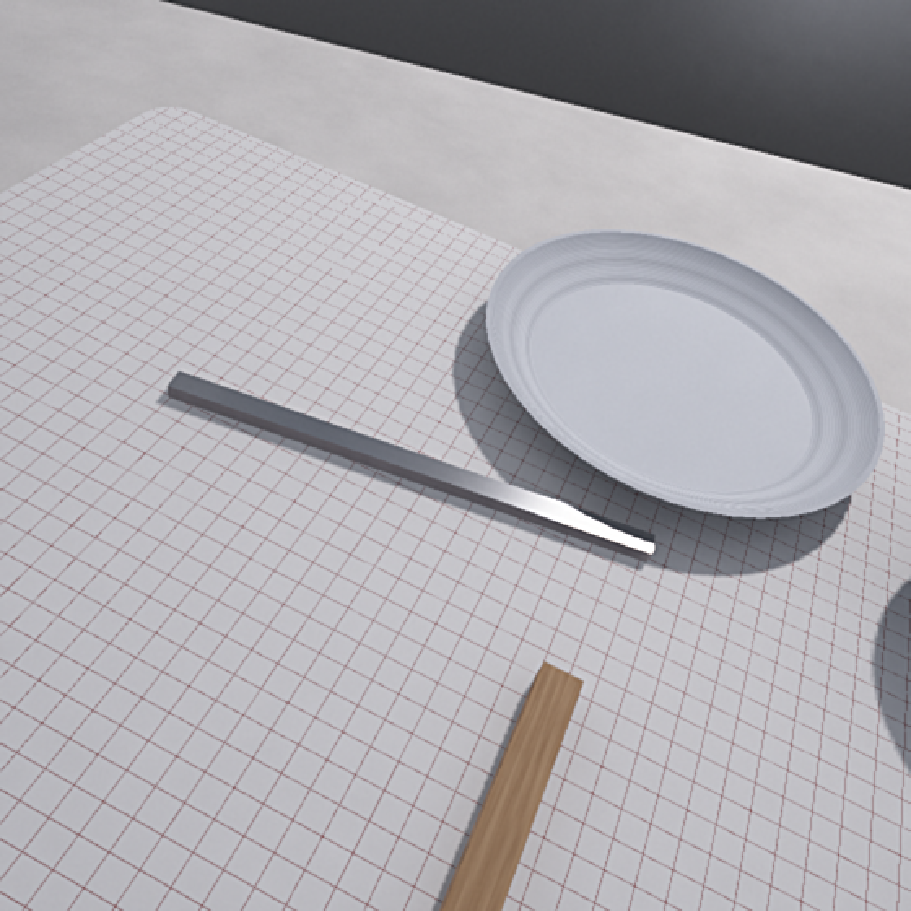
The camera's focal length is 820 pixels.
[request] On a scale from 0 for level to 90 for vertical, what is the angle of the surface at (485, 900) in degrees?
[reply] 0
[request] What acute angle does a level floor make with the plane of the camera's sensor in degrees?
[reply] 42
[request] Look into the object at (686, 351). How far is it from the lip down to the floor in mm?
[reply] 15
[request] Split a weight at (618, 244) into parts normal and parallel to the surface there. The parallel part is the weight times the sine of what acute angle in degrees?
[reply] 37
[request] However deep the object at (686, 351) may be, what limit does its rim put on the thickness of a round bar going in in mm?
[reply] 170
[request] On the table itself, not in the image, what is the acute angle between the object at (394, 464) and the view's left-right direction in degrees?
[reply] 16
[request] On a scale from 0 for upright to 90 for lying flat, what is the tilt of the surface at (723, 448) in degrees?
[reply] 90
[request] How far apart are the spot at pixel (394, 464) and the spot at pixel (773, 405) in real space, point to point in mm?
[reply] 175
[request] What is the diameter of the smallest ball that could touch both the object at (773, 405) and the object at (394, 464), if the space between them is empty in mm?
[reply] 13
